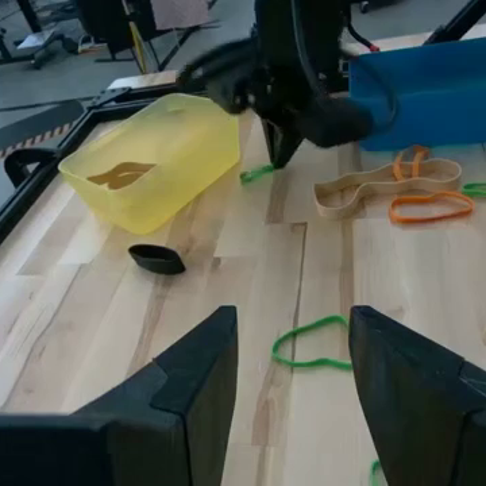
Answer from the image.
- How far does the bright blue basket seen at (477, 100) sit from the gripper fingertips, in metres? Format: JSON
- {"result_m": 0.430}
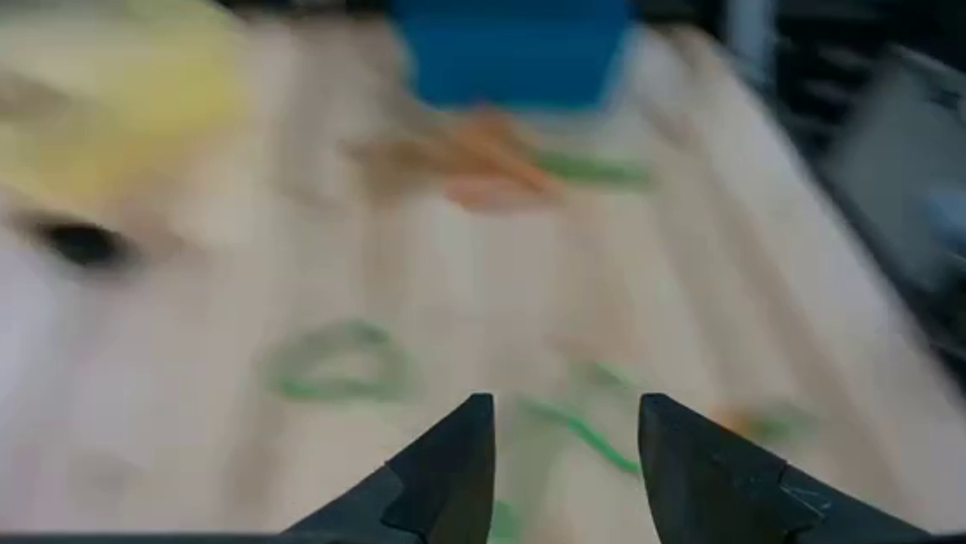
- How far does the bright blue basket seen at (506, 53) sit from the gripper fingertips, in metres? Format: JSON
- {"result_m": 0.407}
